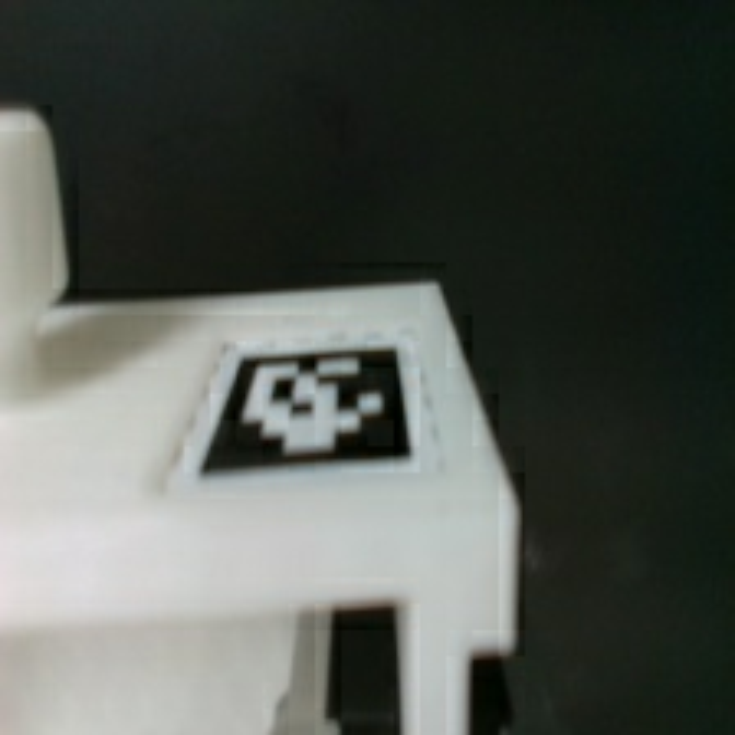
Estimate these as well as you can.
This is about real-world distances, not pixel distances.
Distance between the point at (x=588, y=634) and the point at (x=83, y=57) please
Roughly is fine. 6 inches
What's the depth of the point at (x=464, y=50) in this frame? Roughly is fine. 5 inches
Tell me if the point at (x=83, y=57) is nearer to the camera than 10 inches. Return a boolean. True
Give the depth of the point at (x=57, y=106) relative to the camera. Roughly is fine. 5 inches
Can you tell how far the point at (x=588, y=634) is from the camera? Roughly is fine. 6 inches
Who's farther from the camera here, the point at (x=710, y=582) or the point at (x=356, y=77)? The point at (x=710, y=582)
